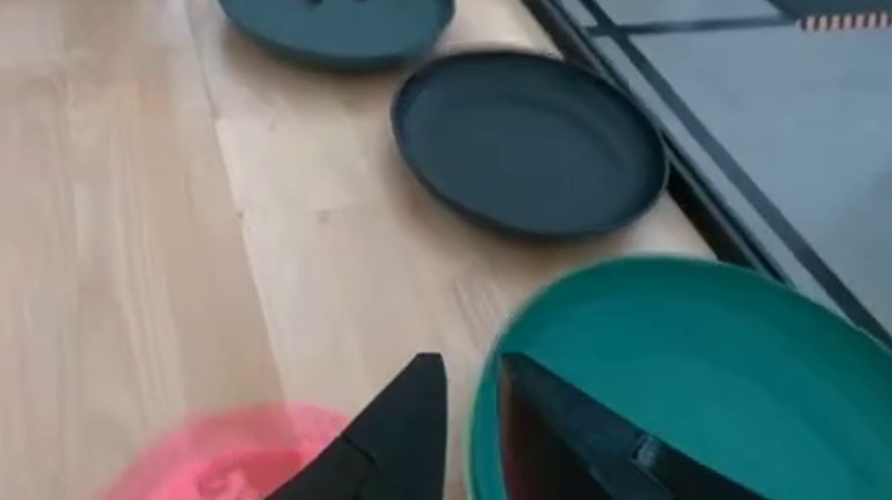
Query: The green plate @ x=735, y=369: left or right of the hand? Answer in a sentence.
Result: Relative to the gripper, the green plate @ x=735, y=369 is on the right.
Query: Along the gripper's pointing direction, how far is the fingertip plane from the green plate @ x=735, y=369 in metres? Answer in a sentence.
Result: Moving straight along its axis, the tool tip reaches the level of the green plate @ x=735, y=369 after 0.229 m.
